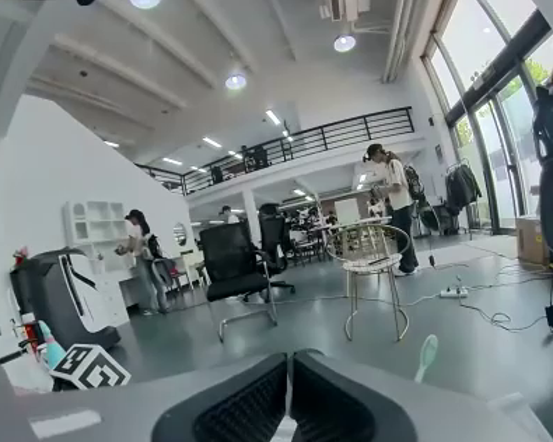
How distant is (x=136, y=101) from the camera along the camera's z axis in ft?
17.575

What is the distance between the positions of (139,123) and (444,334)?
8593 millimetres

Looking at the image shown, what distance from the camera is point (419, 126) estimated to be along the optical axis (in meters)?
4.540

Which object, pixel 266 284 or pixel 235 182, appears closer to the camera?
pixel 266 284

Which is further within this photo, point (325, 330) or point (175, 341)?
point (175, 341)

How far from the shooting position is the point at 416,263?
6.704 ft

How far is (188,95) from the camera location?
610.6 cm

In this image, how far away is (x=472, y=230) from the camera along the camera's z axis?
3280mm

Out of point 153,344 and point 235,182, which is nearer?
point 153,344

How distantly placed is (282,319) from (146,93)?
6.883m

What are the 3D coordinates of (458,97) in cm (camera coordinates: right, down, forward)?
(346.5, -256.5, 307.5)

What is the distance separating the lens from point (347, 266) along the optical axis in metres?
1.276

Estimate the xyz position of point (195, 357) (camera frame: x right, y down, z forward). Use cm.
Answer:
(-61.1, 97.7, 130.5)

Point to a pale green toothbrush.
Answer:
(424, 353)

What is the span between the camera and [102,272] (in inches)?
98.99

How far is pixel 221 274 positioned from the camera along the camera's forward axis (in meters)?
1.793

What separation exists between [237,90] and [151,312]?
6371 mm

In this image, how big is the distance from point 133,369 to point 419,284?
2.543 metres
